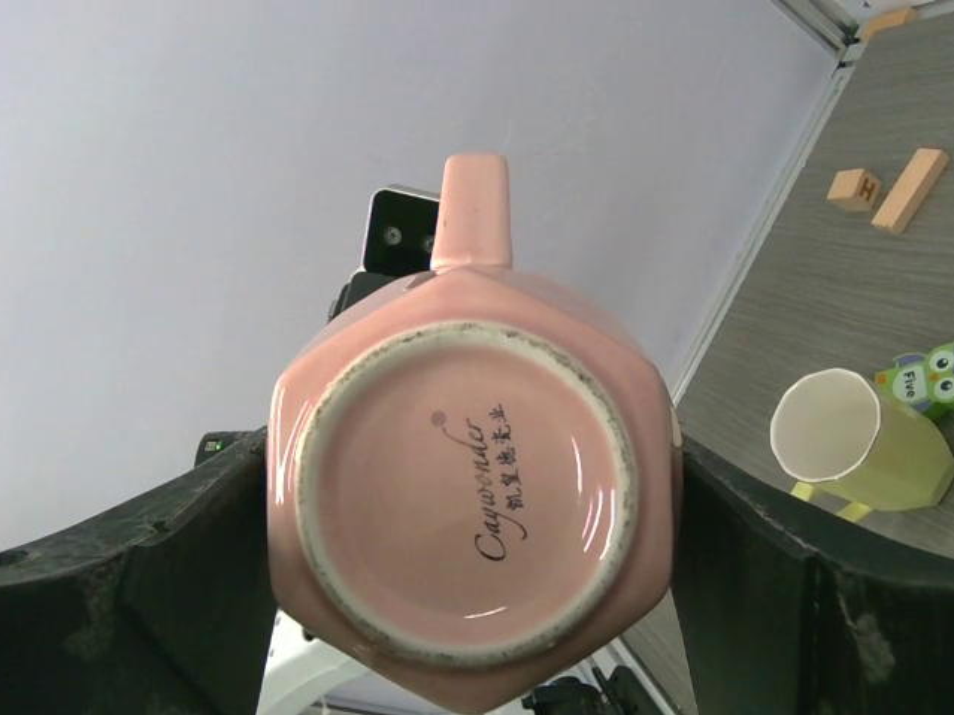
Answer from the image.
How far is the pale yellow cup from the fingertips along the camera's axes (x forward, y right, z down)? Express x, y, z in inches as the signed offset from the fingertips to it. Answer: (11.6, 10.2, 1.5)
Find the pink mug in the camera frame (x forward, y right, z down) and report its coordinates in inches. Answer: (3.7, -0.1, 0.6)
